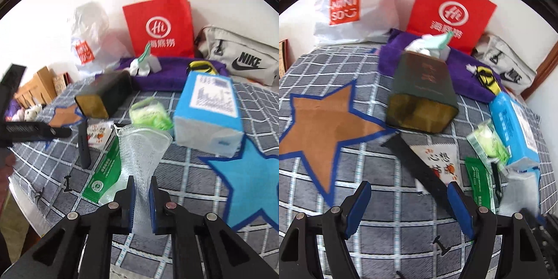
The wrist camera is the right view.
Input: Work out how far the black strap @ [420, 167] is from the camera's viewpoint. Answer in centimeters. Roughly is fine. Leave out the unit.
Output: 15
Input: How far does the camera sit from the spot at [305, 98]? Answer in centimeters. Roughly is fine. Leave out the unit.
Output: 15
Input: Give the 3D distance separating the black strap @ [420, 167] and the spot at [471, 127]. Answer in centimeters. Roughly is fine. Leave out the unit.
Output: 13
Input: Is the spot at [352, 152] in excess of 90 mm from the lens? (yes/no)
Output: yes
